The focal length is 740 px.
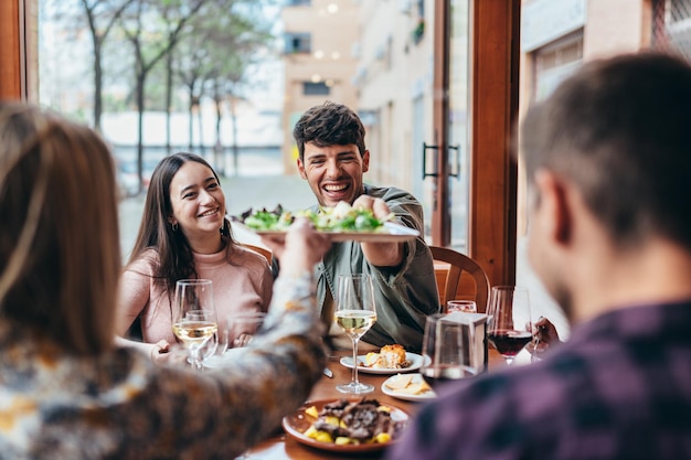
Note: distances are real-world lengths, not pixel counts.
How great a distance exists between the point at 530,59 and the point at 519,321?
359 inches

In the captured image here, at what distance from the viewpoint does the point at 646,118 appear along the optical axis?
71 cm

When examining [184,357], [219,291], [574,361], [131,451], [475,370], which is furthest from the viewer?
[219,291]

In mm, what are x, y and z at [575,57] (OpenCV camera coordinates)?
(2723, -2038, 8711)

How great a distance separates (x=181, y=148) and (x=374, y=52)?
271 cm

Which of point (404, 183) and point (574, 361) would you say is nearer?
point (574, 361)

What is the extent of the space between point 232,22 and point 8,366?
5201 millimetres

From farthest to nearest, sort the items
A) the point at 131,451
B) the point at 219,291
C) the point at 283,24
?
1. the point at 283,24
2. the point at 219,291
3. the point at 131,451

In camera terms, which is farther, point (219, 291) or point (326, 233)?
point (219, 291)

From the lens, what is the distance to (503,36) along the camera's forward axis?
3.53 metres

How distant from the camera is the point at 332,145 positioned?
248 cm

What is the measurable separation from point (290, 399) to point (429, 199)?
3.19 metres

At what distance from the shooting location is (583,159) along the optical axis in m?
0.73

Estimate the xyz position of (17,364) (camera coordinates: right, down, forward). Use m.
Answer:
(-0.35, 0.14, 0.78)

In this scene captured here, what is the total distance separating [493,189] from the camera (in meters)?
3.61

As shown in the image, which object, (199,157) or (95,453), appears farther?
(199,157)

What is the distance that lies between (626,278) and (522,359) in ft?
3.96

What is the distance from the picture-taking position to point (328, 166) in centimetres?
249

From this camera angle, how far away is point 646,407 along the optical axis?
63 cm

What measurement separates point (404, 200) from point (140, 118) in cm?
348

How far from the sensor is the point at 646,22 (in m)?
6.41

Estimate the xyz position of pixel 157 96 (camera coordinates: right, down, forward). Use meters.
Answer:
(-1.46, -1.03, 5.70)

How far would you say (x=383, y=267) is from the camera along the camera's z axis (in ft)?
7.04
